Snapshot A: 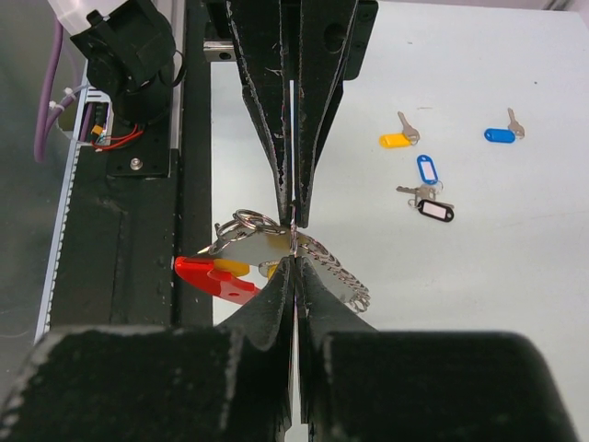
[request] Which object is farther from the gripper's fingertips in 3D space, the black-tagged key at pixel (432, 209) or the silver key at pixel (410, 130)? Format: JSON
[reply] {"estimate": "silver key"}
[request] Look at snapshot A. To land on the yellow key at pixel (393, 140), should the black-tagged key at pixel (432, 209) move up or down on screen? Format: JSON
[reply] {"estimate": "up"}
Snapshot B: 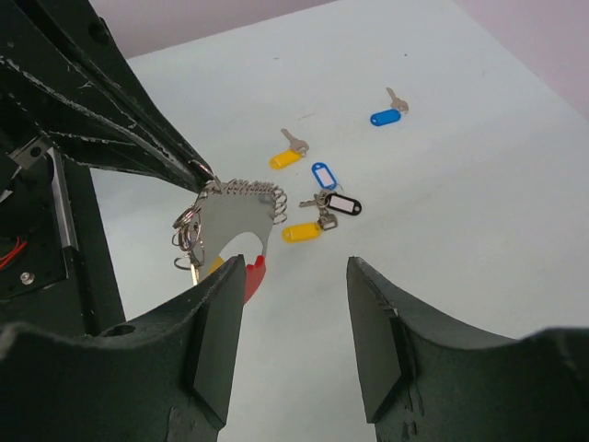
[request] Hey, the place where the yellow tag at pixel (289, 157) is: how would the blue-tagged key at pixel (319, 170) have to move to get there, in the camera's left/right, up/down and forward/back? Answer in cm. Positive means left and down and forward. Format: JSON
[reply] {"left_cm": 4.1, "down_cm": -1.9, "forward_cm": 0.9}
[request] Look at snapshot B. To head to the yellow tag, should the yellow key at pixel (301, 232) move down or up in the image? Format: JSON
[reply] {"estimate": "up"}
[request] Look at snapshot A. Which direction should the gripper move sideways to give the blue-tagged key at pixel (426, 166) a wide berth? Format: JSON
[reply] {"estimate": "left"}
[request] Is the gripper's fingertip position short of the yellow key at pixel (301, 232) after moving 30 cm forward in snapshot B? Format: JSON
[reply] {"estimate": false}
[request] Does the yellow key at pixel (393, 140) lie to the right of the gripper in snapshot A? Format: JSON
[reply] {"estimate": true}
